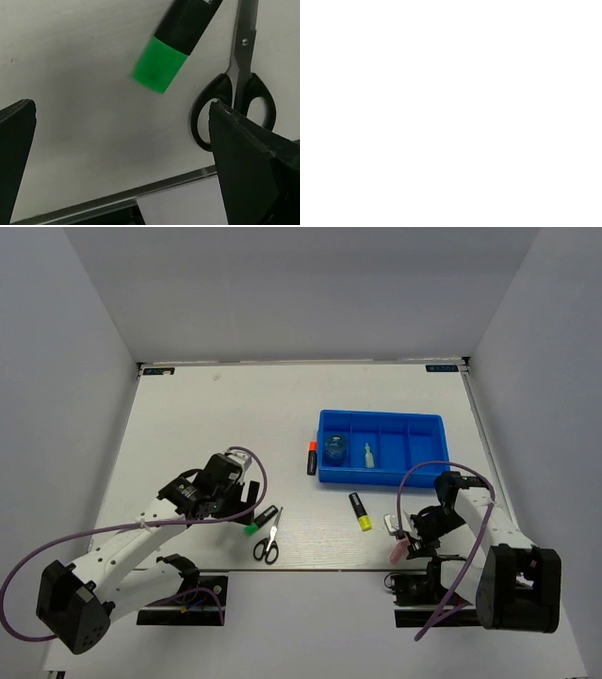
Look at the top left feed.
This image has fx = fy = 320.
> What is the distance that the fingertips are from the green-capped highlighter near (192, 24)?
roughly 81 mm
